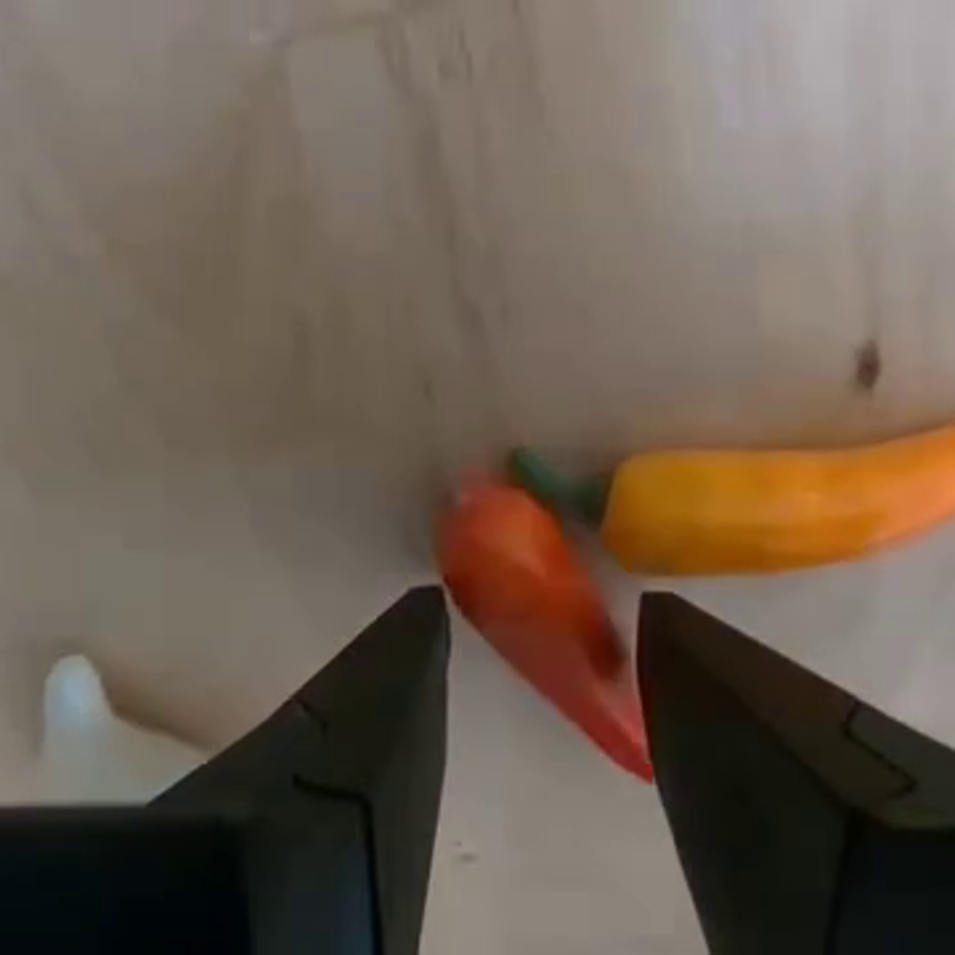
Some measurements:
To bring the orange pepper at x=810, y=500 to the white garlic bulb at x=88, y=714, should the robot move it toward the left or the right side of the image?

Left.

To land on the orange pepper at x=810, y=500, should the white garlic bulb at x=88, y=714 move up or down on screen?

Up.

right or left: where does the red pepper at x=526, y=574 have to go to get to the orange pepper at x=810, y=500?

Right.

